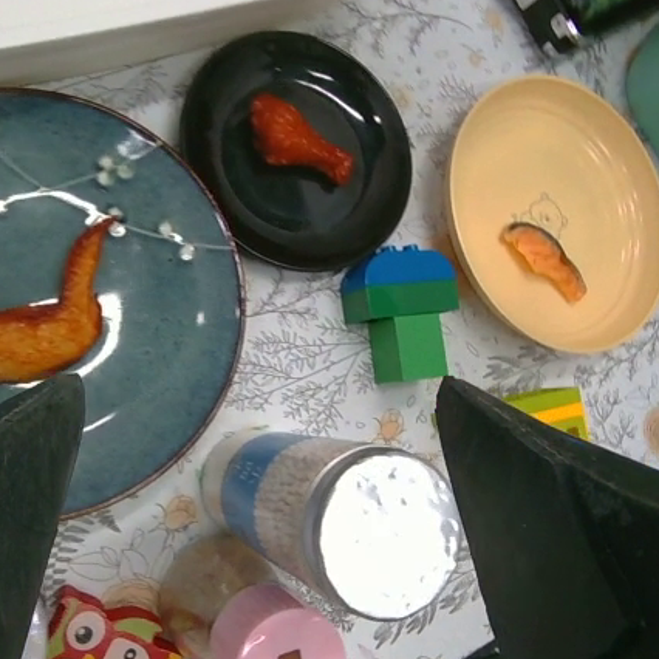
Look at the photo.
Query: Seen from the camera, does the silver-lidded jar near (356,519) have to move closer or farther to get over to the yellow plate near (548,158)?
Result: farther
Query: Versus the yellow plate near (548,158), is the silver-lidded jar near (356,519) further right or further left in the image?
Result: left
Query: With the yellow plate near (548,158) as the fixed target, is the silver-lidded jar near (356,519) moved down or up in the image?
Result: up
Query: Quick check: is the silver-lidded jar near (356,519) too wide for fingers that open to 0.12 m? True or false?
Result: false
